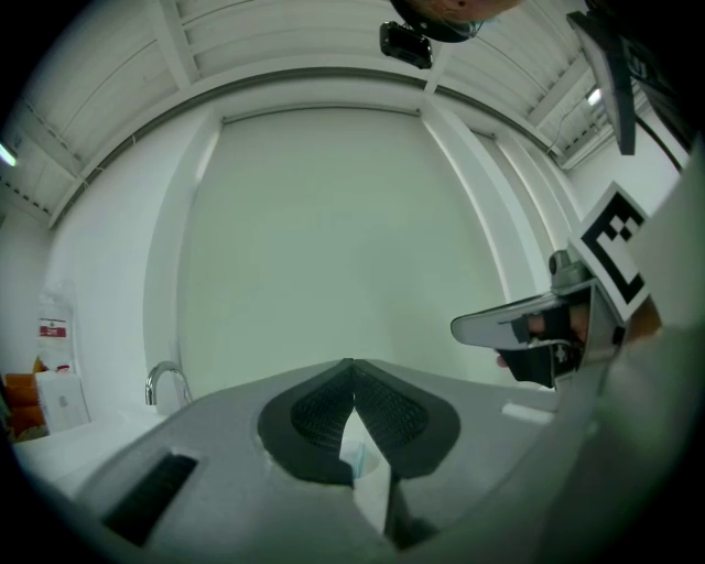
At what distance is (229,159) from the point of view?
27.27 inches

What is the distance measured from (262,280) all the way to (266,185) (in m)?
0.47

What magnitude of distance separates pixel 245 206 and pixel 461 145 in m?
1.33

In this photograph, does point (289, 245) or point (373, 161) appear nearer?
point (289, 245)

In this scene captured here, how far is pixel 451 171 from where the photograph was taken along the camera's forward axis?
0.89m

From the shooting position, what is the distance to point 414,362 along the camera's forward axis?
566 mm

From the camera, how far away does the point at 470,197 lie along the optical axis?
0.84 metres

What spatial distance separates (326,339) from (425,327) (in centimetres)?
37.9

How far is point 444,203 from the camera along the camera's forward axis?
79.1 cm

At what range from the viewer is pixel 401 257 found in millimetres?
667

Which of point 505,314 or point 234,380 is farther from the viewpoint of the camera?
point 234,380

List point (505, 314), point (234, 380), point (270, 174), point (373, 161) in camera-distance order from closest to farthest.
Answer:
point (505, 314) → point (234, 380) → point (270, 174) → point (373, 161)

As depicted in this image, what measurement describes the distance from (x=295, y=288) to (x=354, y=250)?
26.4 centimetres

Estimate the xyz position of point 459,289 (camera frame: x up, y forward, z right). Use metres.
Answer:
(-0.038, 0.672, 0.479)

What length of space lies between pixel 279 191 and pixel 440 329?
92.2 centimetres

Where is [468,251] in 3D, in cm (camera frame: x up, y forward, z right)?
(14.7, 73.4, 58.1)

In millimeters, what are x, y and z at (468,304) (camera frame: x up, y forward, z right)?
(-108, 661, 521)

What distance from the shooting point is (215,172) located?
662 millimetres

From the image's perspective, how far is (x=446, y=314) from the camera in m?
0.63

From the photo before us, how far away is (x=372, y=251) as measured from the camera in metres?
0.66

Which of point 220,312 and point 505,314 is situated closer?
point 505,314

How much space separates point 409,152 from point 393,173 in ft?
0.91

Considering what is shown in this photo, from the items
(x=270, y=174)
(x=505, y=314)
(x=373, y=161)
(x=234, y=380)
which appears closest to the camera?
(x=505, y=314)
